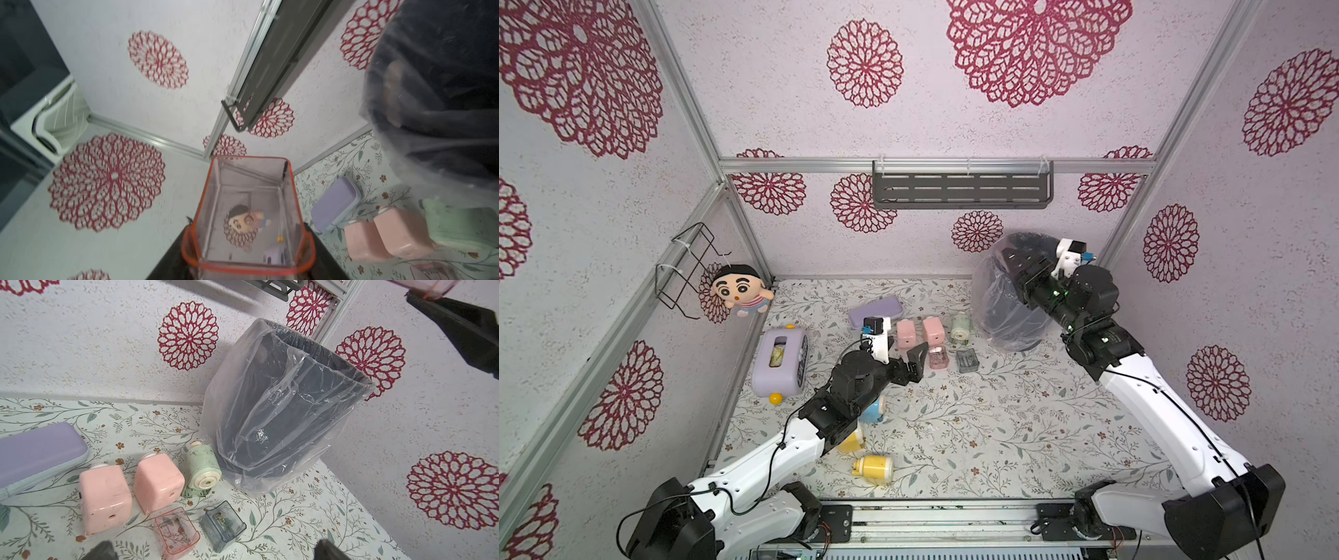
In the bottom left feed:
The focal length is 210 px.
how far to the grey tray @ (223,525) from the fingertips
295 mm
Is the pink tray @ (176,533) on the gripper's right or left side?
left
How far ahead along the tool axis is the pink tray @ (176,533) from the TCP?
173 mm
